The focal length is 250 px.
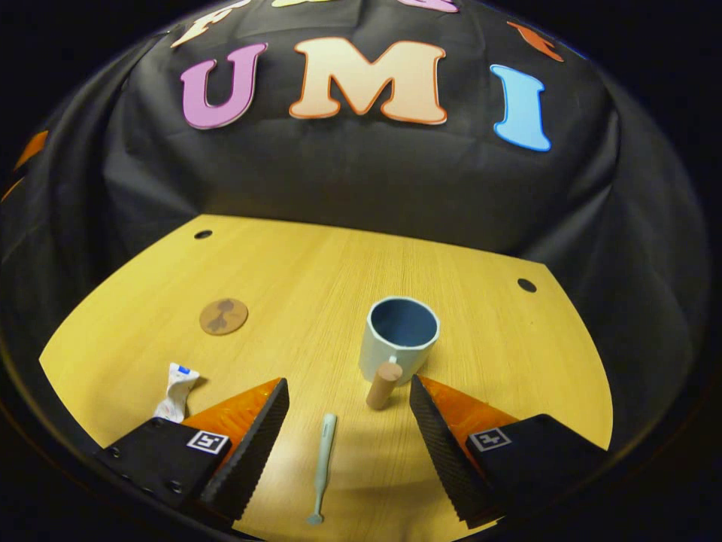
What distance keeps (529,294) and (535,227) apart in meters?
0.262

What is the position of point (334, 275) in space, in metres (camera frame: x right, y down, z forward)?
(-0.053, 0.011, 0.475)

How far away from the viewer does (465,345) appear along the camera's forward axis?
344 millimetres

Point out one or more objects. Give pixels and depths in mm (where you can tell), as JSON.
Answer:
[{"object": "toothbrush", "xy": [322, 467]}, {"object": "toothpaste", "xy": [176, 391], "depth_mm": 190}, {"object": "blue-lined cup", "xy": [398, 342]}]

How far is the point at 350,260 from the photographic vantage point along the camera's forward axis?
52.9 cm

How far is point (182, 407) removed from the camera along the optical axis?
0.604 ft

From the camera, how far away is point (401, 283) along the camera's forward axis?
47.4cm

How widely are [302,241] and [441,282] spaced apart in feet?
1.141

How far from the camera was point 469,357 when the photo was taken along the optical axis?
323mm

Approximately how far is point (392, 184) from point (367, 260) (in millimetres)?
233

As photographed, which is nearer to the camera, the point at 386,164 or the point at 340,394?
the point at 340,394

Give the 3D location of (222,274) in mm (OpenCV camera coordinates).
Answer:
(-284, 6, 440)

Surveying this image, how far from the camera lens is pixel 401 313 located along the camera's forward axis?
286mm

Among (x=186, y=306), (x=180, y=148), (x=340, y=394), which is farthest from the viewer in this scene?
(x=180, y=148)

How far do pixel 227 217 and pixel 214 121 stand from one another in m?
0.368

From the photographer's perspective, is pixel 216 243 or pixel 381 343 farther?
pixel 216 243

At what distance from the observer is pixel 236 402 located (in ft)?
0.315

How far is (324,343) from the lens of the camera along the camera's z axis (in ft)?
1.087
